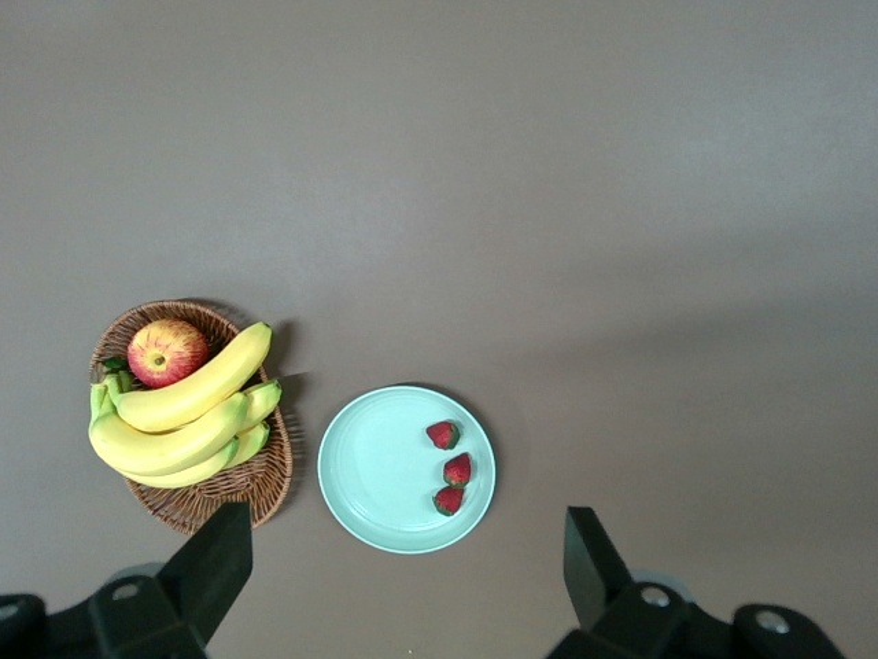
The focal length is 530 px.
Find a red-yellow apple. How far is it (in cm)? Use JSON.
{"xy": [169, 352], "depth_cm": 53.5}
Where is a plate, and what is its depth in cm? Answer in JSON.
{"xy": [372, 468], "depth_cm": 61.4}
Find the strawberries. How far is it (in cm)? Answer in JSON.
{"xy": [442, 434], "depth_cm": 58.6}
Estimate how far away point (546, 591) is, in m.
0.630
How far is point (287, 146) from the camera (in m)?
0.562
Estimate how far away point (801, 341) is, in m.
0.561
